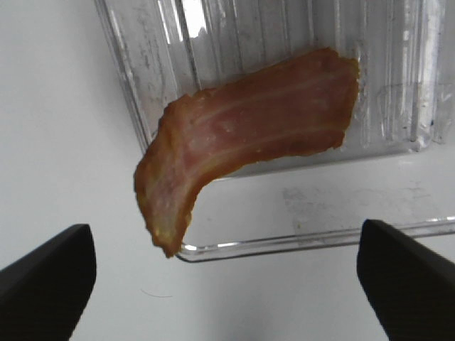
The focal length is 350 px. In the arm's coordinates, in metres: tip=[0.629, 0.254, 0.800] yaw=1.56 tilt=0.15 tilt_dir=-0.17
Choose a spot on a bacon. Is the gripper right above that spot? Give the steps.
Bacon: at (249, 136)
Spot straight below the gripper: (227, 163)
Error right in the picture ≈ 0.011 m
Error up in the picture ≈ 0.013 m
Picture right, in the arm's axes = (cos(yaw), sin(yaw)) = (cos(1.56), sin(1.56)) = (0.011, 1.000)
Picture up, in the arm's axes = (-sin(yaw), cos(yaw)) = (-1.000, 0.011)
Move = error right × picture right + error up × picture up = 0.011 × (0.011, 1.000) + 0.013 × (-1.000, 0.011) = (-0.013, 0.011) m
Target = tip + move = (0.629, 0.254) + (-0.013, 0.011) = (0.616, 0.265) m
Distance to move = √((-0.013)² + 0.011²) = 0.017 m
Lined up (within 0.02 m)? 0.017 < 0.02, so yes
